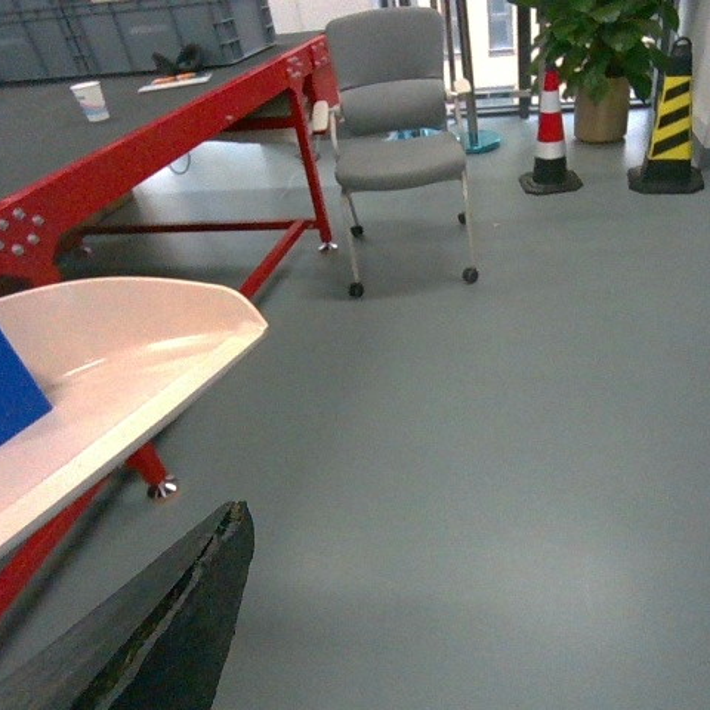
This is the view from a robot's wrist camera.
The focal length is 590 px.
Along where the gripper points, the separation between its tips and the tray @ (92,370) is 24 centimeters.
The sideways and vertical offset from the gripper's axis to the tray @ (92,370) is 23 centimeters to the left and 12 centimeters down.
